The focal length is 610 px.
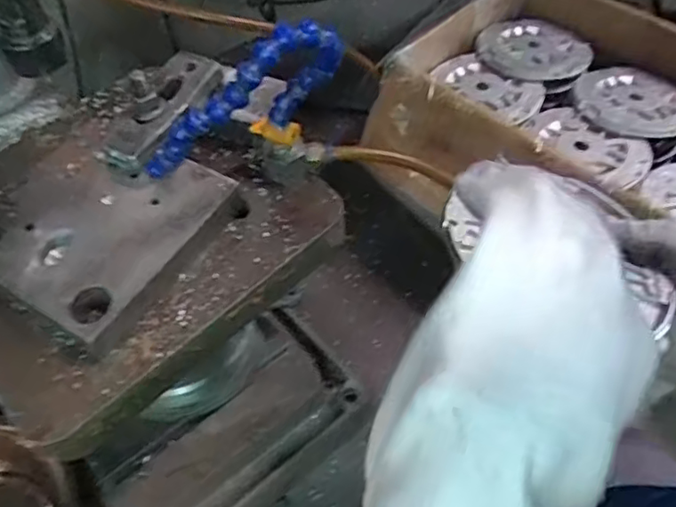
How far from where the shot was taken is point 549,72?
0.739 m

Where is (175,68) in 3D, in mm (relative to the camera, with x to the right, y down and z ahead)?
(-134, -152, 492)

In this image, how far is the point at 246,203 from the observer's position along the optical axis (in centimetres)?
45.2

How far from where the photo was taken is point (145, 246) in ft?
1.336

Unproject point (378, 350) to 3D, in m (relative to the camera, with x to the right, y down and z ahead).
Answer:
(0.047, 0.114, 0.719)

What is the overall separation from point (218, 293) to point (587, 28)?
2.027 feet

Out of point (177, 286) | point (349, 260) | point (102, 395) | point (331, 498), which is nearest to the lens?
point (102, 395)

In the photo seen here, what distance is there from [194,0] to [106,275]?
0.896 m

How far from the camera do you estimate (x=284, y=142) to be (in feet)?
1.434

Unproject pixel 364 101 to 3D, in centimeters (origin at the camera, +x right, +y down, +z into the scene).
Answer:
(4.0, -23.3, 93.4)

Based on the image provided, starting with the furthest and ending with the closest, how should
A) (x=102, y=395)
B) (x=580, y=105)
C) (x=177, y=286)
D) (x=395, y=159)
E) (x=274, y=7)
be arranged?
(x=274, y=7), (x=580, y=105), (x=395, y=159), (x=177, y=286), (x=102, y=395)

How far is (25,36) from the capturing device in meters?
0.315

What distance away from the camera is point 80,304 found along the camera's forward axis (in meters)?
0.380

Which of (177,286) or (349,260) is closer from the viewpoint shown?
(177,286)

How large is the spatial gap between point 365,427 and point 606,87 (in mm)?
480

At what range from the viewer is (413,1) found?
41.02 inches

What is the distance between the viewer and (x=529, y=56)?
75.6cm

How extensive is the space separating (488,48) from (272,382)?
48.5cm

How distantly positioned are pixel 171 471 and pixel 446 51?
586mm

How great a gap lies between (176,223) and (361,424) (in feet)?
1.113

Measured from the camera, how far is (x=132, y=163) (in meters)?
0.436

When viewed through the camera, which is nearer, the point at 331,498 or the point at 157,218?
the point at 157,218

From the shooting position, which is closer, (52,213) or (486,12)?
(52,213)
